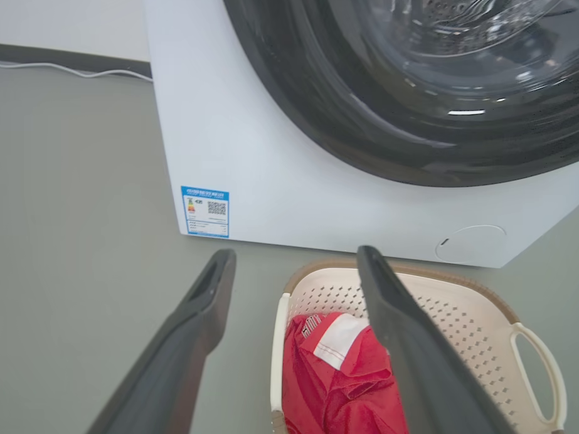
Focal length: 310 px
How far into the scene is the basket at (465, 308), counting from the camera?
405mm.
How far off is the spot at (408, 99) from whoever took this picture?
347mm.
Checking: how far is the spot at (353, 401) from my camera right now?
343mm.
Let me know the depth of the spot at (539, 107).
337mm.
